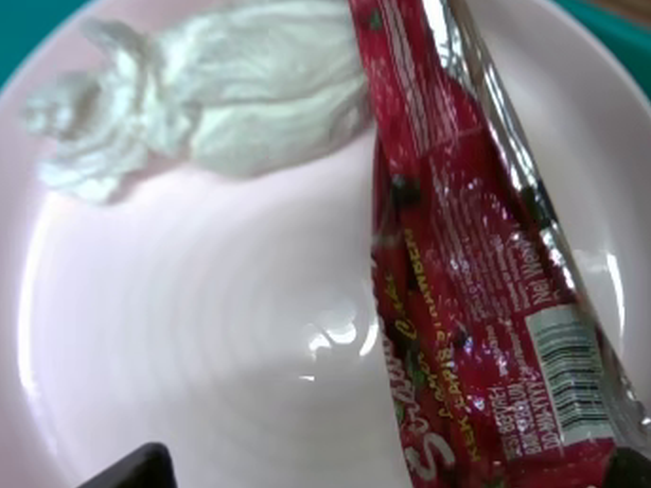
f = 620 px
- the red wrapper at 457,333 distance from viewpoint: 6 inches
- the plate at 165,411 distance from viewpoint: 7 inches
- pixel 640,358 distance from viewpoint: 5 inches
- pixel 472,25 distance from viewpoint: 5 inches
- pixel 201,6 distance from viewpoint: 6 inches
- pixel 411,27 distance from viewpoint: 5 inches
